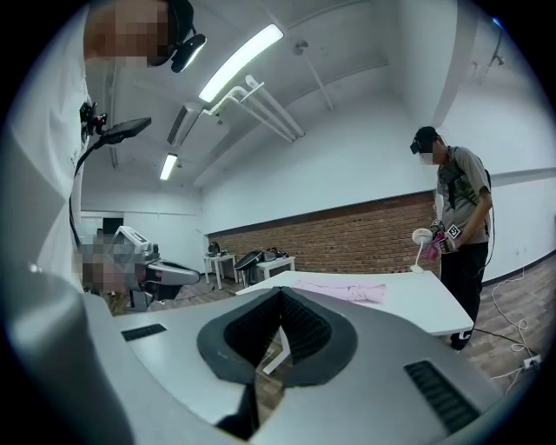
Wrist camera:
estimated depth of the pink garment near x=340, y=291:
0.60 m
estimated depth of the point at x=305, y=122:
1.98 m
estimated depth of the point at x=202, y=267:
3.90 m
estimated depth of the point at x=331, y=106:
1.61 m
